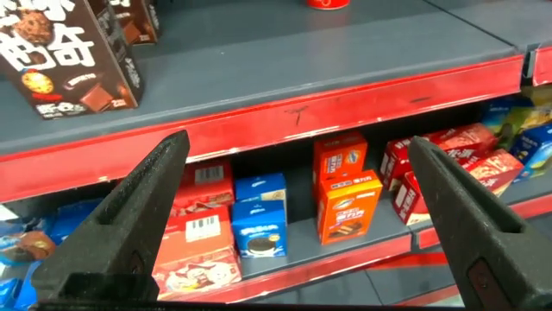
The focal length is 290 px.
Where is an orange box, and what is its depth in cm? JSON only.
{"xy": [340, 151], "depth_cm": 55.1}
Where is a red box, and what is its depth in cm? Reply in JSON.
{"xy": [196, 267], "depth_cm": 45.7}
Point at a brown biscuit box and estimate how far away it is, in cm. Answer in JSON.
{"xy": [67, 64], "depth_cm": 23.2}
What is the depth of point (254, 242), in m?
0.530
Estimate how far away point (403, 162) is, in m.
0.606
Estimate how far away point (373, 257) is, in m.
0.604
